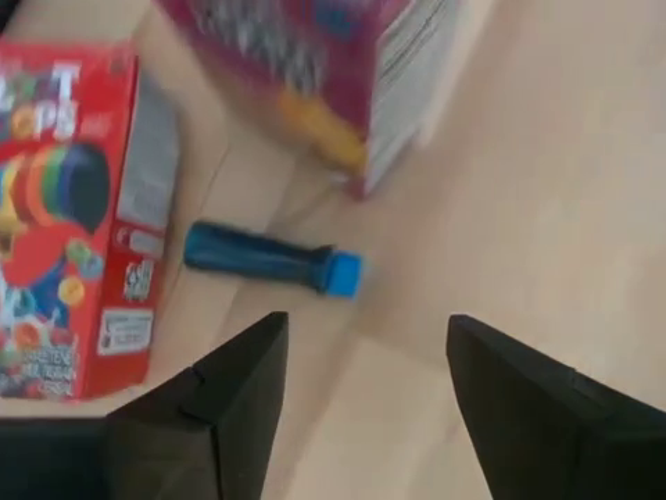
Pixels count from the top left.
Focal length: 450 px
1. What's the depth to the small blue tube near [272, 260]?
A: 173 millimetres
B: 737 millimetres
C: 83 millimetres
D: 357 millimetres
A
2. please estimate depth for the pink box near [326, 75]
A: 172 millimetres
B: 63 millimetres
C: 39 millimetres
D: 104 millimetres
D
3. Which is closer: pixel [280, 122], pixel [310, 249]?
A: pixel [310, 249]
B: pixel [280, 122]
B
4. What is the depth value of pixel [514, 70]?
A: 100 millimetres
B: 346 millimetres
C: 186 millimetres
C
5. camera to pixel [307, 267] distance pls
A: 286 millimetres
B: 173 millimetres
B
